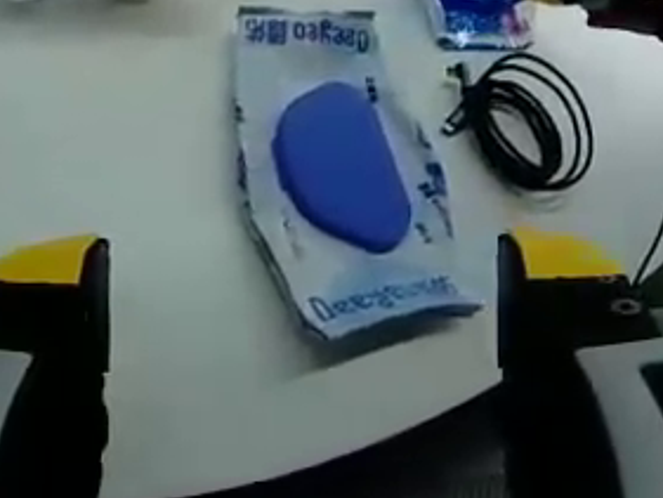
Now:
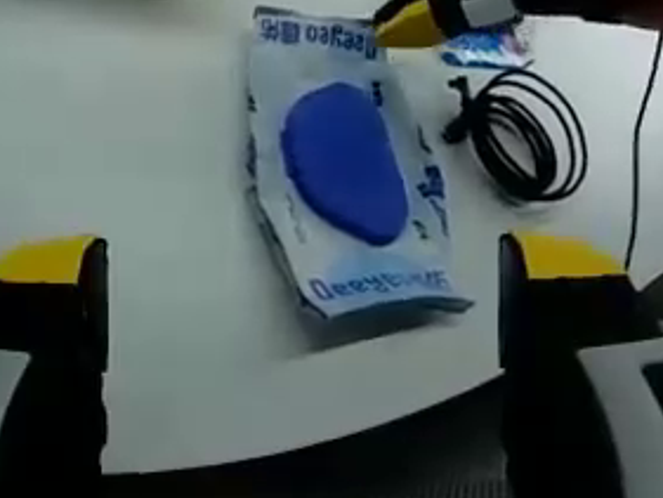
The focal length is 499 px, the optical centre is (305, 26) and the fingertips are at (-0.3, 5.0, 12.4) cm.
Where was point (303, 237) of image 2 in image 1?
[300, 252]
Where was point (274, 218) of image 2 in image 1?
[269, 235]
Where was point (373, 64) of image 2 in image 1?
[366, 58]
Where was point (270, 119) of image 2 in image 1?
[259, 127]
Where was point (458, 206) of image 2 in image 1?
[462, 203]
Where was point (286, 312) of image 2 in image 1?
[287, 332]
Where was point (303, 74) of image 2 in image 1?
[292, 75]
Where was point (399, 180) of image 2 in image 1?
[399, 182]
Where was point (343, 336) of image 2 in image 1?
[346, 352]
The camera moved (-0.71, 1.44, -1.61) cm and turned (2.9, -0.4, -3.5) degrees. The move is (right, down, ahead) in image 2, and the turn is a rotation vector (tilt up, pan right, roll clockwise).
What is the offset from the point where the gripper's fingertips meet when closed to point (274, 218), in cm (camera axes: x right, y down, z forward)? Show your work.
Match in image 1: (269, 235)
Lens distortion: significant, but it mostly cancels in the depth
Without the rotation = (269, 235) rotated by (-2.9, 0.4, 3.5) degrees = (258, 263)
Disparity in y = 263 - 218 = 45 px
Pixels from centre = 263 - 26 = 237 px
Depth = (focal length * move down - pixels from centre * move ahead) / disparity = (499 * 1.44 - 237 * (-1.61)) / 45 = (718.56 - (-381.57)) / 45 = 1100.13 / 45 = 24.4 cm
Right of the camera ≈ -1.6 cm
Down from the camera ≈ 9.9 cm
Offset = (right, down, depth) - fingertips = (-1.6, 9.9, 24.4) - (-0.3, 5.0, 12.4) = (-1.3, 4.9, 12.0) cm
Between the fingers? no
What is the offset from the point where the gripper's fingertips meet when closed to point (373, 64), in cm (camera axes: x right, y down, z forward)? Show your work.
Match in image 1: (366, 58)
Lens distortion: small
Without the rotation = (366, 58) rotated by (-2.9, 0.4, 3.5) degrees = (367, 87)
Disparity in y = 87 - 64 = 23 px
Pixels from centre = 87 - 26 = 61 px
Depth = (focal length * move down - pixels from centre * move ahead) / disparity = (499 * 1.44 - 61 * (-1.61)) / 23 = (718.56 - (-98.21)) / 23 = 816.77 / 23 = 35.5 cm
Right of the camera = (x - centre x) * depth / focal length = (373 - 305) * 35.5 / 499 = 4.8 cm
Down from the camera = (y - centre y) * depth / focal length = (64 - 26) * 35.5 / 499 = 2.7 cm
Offset = (right, down, depth) - fingertips = (4.8, 2.7, 35.5) - (-0.3, 5.0, 12.4) = (5.1, -2.3, 23.1) cm
Between the fingers? no
